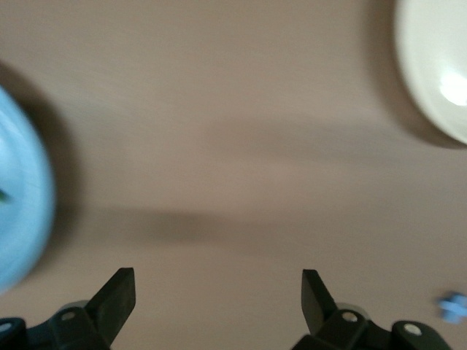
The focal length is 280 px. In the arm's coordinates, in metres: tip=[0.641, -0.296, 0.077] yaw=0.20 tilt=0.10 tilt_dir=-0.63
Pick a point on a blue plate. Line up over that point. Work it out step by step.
Blue plate: pixel (26, 182)
Where the gripper would land: (217, 235)
Offset right in the image ≈ -0.144 m
Offset up in the image ≈ 0.054 m
Image right, in the arm's axes = (cos(yaw), sin(yaw)) = (cos(0.20), sin(0.20)) = (0.980, 0.199)
Image up, in the arm's axes = (-sin(yaw), cos(yaw)) = (-0.199, 0.980)
Move = offset right · image right + offset up · image up = -0.144 · (0.980, 0.199) + 0.054 · (-0.199, 0.980) = (-0.152, 0.024) m
New position = tip + move = (0.641, -0.296) + (-0.152, 0.024) = (0.489, -0.272) m
Length of the move = √((-0.152)² + 0.024²) = 0.154 m
Lined up before moving (within 0.02 m)? 0.154 ≥ 0.02, so no
